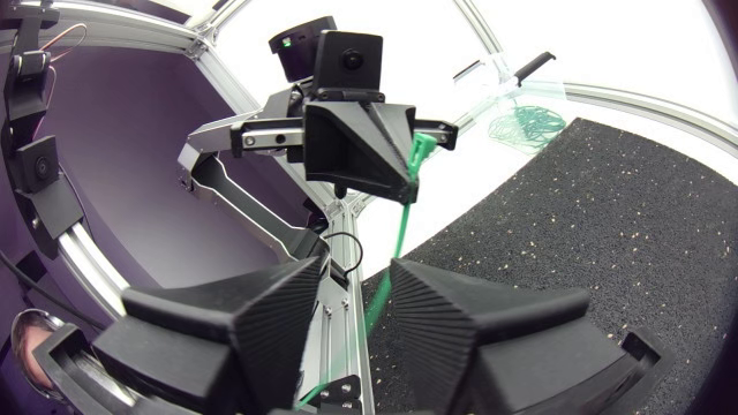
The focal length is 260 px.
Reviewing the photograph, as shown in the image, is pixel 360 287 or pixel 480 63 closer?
pixel 360 287

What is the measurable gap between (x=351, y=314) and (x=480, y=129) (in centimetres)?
58.5

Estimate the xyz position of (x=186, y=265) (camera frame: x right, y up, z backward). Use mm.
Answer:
(-1022, -424, -1276)

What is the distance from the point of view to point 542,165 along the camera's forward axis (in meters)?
0.396

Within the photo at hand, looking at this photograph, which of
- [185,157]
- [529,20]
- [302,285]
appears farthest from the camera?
[529,20]

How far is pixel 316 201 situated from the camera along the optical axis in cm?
81.8

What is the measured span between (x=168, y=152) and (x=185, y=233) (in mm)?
724

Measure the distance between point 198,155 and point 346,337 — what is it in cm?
37.9

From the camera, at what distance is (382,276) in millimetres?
487

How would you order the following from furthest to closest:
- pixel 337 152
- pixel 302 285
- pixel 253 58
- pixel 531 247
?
1. pixel 253 58
2. pixel 531 247
3. pixel 337 152
4. pixel 302 285

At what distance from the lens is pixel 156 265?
42.63 inches

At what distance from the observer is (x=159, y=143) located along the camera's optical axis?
1.598 m

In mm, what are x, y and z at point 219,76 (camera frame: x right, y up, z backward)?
(-416, 355, -652)

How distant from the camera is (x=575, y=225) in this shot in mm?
265

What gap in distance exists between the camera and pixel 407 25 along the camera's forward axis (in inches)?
26.24

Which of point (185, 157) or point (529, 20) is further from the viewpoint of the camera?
point (529, 20)

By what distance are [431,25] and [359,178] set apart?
2.538 ft

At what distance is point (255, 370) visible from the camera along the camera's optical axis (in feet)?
0.189

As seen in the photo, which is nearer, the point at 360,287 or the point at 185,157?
the point at 185,157

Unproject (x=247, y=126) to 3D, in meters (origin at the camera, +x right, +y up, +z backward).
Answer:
(-0.073, 0.045, -0.158)

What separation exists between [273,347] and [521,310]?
0.072m

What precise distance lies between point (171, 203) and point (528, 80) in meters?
1.925

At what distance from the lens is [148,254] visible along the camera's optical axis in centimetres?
107.5
